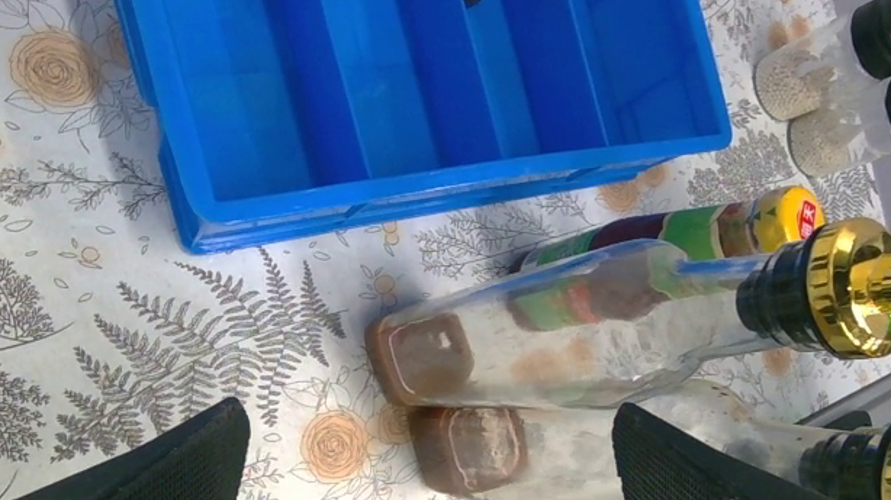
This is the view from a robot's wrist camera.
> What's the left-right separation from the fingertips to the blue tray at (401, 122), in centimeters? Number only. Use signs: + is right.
-2.3
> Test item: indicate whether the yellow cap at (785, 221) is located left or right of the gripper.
right
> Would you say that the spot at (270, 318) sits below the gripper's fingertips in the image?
no
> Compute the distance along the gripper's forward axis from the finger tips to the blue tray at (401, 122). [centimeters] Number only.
26.6
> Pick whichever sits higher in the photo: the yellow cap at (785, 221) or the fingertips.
the yellow cap at (785, 221)
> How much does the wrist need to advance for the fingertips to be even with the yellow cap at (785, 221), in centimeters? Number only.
11.9
